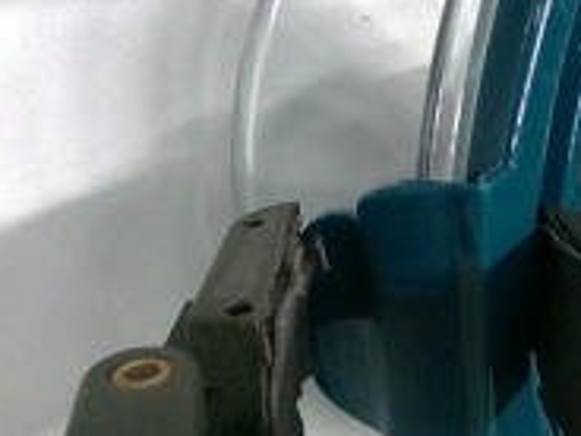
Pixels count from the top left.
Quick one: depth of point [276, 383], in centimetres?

It's 7.8 cm away.

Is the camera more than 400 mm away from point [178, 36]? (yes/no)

No

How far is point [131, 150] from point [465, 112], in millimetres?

It comes to 88 mm.

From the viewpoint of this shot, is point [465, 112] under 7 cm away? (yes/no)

No

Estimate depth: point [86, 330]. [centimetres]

About 13.9 cm.

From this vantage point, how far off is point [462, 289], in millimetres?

It's roughly 90 mm from the lens.

